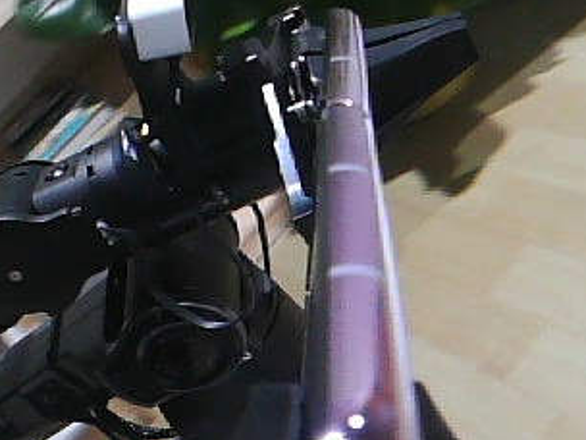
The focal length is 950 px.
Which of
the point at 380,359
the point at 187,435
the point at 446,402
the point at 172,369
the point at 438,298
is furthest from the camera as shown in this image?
the point at 438,298

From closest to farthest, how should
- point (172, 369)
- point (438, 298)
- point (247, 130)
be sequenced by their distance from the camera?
1. point (247, 130)
2. point (172, 369)
3. point (438, 298)

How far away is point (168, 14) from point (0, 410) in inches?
9.62

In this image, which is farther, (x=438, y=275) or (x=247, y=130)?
(x=438, y=275)

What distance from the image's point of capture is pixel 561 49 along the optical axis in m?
1.924

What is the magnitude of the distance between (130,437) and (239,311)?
0.377 ft

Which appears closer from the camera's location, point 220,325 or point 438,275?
point 220,325

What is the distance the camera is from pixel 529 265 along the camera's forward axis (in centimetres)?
159.6

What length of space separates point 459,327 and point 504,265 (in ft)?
0.443

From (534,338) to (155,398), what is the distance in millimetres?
1104

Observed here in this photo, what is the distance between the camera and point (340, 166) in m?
0.155

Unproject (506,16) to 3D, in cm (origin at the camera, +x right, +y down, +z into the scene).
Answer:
(47.6, -45.5, 211.3)

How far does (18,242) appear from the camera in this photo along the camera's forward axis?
17.18 inches

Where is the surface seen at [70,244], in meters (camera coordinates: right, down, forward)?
(-0.101, 0.011, 0.438)

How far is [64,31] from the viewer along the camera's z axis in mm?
1632

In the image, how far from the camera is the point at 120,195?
43.0 centimetres

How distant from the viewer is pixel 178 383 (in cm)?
47.5

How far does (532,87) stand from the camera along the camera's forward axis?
1894mm

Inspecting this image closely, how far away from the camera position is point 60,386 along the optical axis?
0.501 meters

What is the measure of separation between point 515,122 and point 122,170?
152.4 centimetres

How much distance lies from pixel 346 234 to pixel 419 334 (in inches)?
60.35

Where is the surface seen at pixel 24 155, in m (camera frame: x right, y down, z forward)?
(-0.501, -0.121, 1.814)

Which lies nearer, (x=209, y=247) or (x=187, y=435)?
(x=209, y=247)
